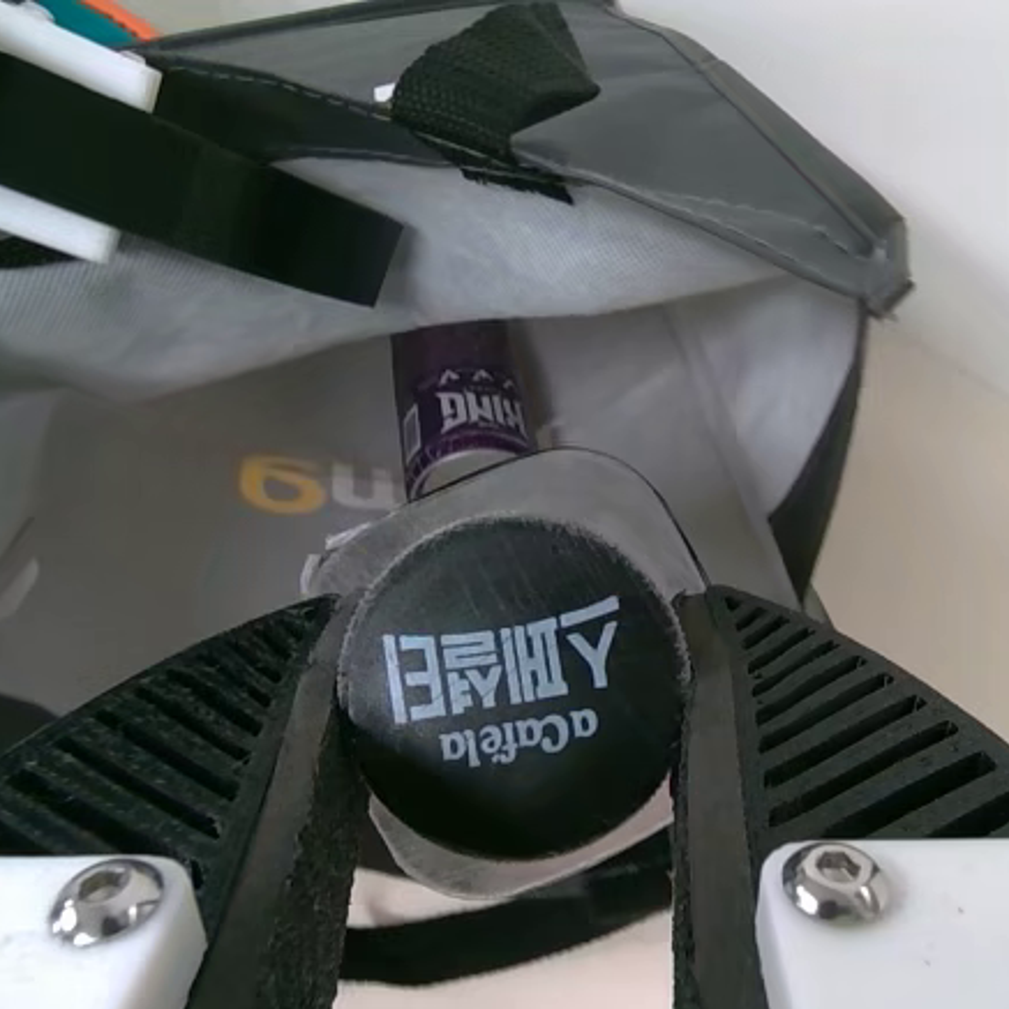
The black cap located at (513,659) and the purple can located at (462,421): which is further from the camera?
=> purple can
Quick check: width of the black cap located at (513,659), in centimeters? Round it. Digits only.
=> 4
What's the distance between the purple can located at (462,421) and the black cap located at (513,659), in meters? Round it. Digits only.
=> 0.28
